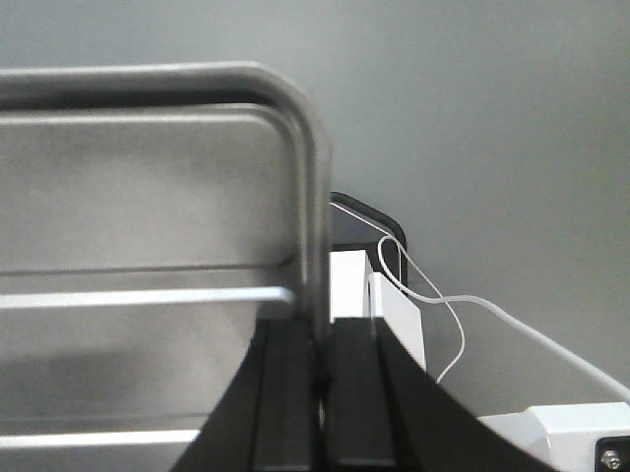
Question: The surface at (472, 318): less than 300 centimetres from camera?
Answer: yes

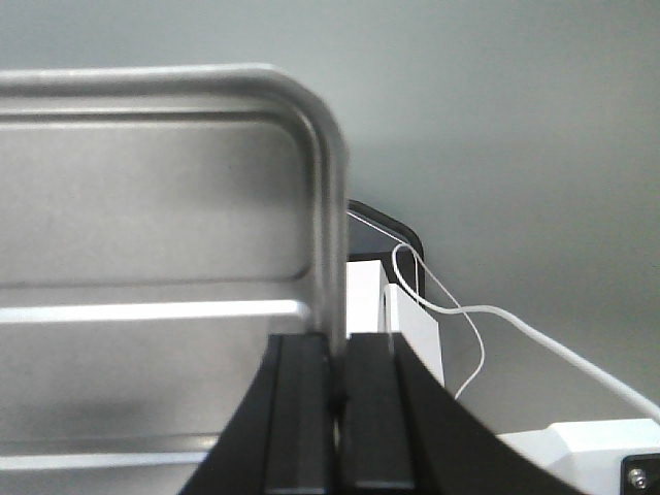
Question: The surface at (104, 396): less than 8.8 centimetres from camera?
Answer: no

